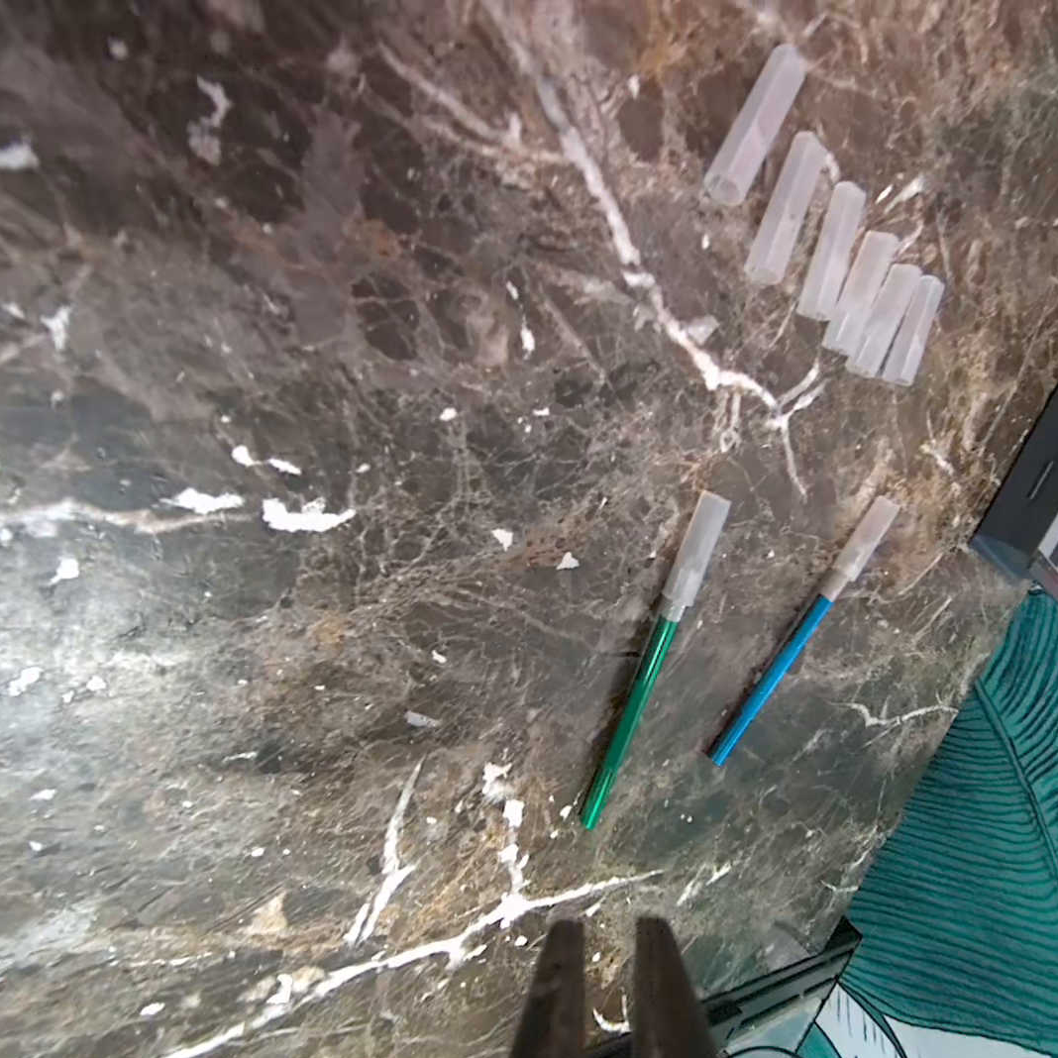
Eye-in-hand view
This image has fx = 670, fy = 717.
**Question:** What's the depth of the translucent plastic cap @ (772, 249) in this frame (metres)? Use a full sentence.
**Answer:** The camera sees the translucent plastic cap @ (772, 249) at a depth of 0.209 m.

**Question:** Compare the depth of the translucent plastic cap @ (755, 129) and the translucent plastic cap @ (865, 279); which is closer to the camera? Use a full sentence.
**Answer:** Looking at the translucent plastic cap @ (755, 129) and the translucent plastic cap @ (865, 279), what sits nearer the lens is the translucent plastic cap @ (755, 129).

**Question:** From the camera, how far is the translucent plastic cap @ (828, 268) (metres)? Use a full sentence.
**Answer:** The photo places the translucent plastic cap @ (828, 268) at a depth of 0.231 m.

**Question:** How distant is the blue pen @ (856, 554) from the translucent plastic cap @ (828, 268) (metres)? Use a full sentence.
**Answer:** The blue pen @ (856, 554) lies at a distance from the translucent plastic cap @ (828, 268) of about 0.135 m.

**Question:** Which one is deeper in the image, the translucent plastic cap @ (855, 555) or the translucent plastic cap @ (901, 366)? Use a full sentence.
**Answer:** Of the translucent plastic cap @ (901, 366) and the translucent plastic cap @ (855, 555), the one with the larger depth is the translucent plastic cap @ (855, 555).

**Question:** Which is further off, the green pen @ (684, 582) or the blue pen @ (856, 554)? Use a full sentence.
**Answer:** Of the green pen @ (684, 582) and the blue pen @ (856, 554), the one with the larger depth is the blue pen.

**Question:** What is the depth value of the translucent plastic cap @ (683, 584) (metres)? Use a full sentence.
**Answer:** Relative to the camera, the translucent plastic cap @ (683, 584) sits at a depth of 0.252 m.

